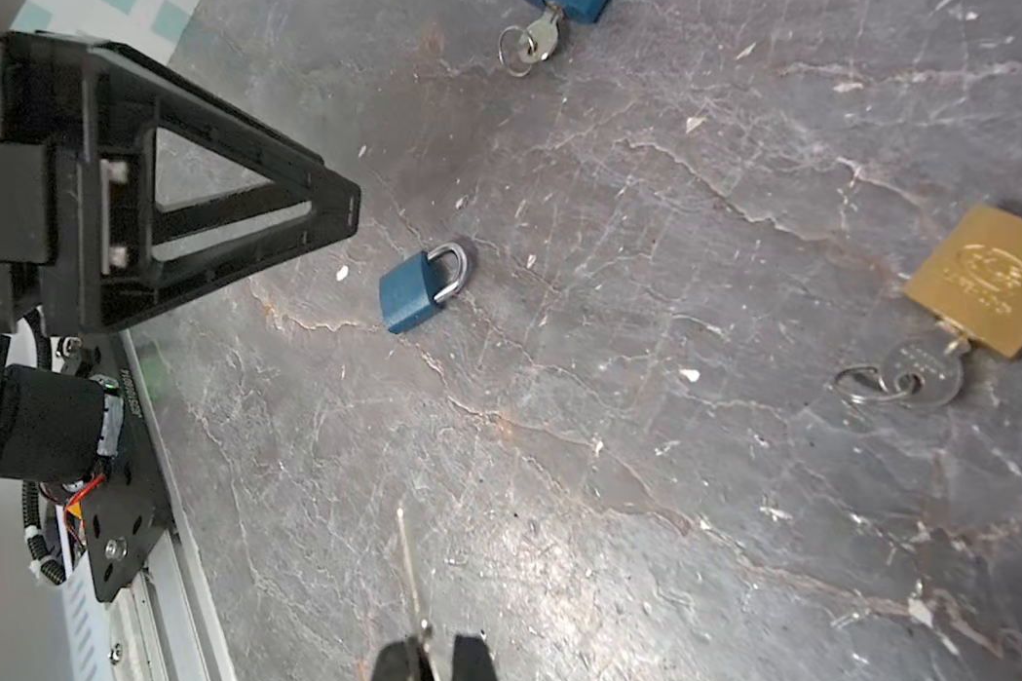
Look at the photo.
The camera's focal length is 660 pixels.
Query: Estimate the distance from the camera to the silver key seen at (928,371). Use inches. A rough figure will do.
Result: 6 inches
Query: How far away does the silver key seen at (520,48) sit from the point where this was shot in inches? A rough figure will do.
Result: 10 inches
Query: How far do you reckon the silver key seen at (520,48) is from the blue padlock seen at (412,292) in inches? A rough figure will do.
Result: 4 inches
